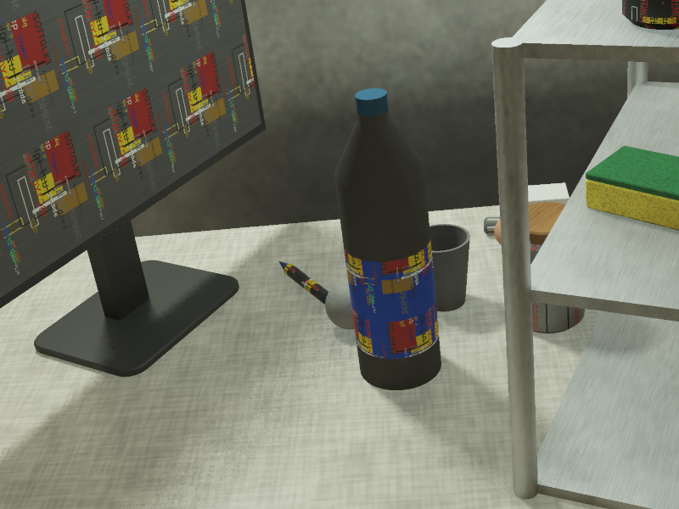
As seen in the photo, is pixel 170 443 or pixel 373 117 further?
pixel 170 443

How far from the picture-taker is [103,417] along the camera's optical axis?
1.097 metres

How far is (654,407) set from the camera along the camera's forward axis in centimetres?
98.7

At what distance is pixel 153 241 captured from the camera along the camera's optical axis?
144.6 cm

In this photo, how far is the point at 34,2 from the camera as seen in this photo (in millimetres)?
1045

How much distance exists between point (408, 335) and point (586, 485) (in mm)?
236

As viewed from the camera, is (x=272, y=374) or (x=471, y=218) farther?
(x=471, y=218)

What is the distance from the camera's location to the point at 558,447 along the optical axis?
95.4cm

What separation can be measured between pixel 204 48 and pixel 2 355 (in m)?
0.446

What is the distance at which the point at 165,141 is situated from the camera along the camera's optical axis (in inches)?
49.20

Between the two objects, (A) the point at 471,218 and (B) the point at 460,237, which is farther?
(A) the point at 471,218

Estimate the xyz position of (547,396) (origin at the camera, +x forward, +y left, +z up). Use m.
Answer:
(1.039, -0.210, -0.143)

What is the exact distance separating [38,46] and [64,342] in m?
0.356

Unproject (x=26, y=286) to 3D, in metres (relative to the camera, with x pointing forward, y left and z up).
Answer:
(1.099, 0.333, -0.034)

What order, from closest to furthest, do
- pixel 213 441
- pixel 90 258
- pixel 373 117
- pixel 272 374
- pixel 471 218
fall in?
pixel 373 117
pixel 213 441
pixel 272 374
pixel 90 258
pixel 471 218

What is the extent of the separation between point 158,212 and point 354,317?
840 millimetres

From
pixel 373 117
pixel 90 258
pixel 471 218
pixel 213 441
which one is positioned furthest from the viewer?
pixel 471 218

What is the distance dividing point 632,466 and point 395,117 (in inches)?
36.17

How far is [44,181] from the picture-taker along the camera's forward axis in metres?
1.096

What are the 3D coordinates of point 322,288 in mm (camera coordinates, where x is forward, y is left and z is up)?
(1249, 21, -41)

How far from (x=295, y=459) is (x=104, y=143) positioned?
1.393 ft

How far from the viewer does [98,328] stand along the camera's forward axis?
1.238 metres

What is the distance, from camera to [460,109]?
5.612 feet
